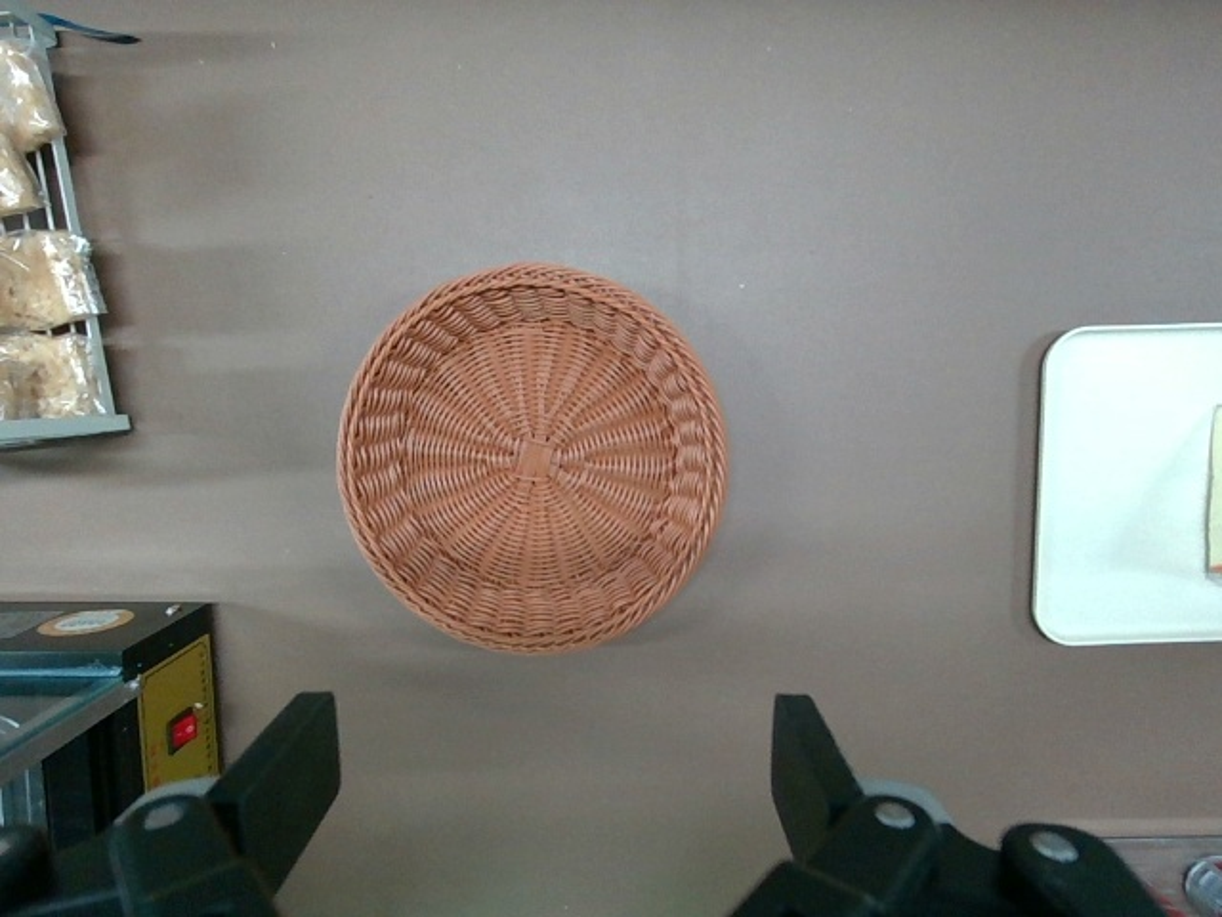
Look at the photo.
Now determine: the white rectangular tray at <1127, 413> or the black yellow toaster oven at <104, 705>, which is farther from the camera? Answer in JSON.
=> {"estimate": "white rectangular tray"}
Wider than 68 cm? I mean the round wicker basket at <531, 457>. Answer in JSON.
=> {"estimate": false}
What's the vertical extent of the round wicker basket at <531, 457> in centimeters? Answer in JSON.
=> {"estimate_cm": 5.6}
